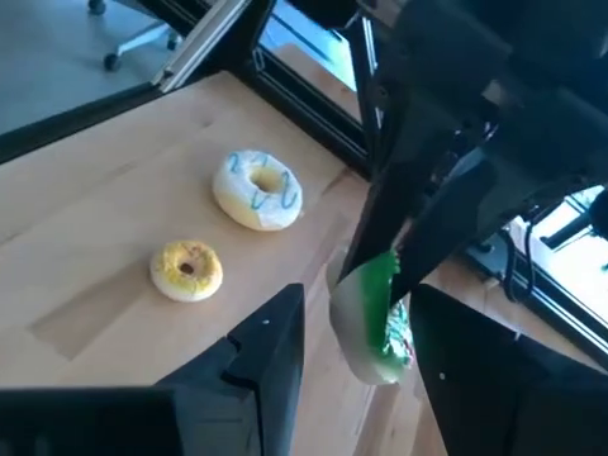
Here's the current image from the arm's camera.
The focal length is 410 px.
Q: How much farther than the yellow donut at (186, 269) is the spot at (41, 79) from the camera (cm)?
A: 119.9 centimetres
Q: What's the distance from my viewpoint to the spot at (307, 386) (cm)?
A: 29.0 centimetres
Q: Identify the one closer to the camera: the spot at (290, 392) or the spot at (155, 338).
A: the spot at (290, 392)
Q: Need depth of the spot at (303, 319) from the camera. I need it in cm.
A: 9.4 centimetres
Q: Is the spot at (369, 69) farther from the camera than the spot at (41, 274), or is it the other way around?
A: the spot at (369, 69)
Q: Let me check the distance from the yellow donut at (186, 269) to the spot at (41, 274). I need it in cm.
A: 8.5 centimetres
Q: I'm wondering how far the spot at (155, 338) is from the spot at (369, 69). I need it in cm.
A: 32.8 centimetres
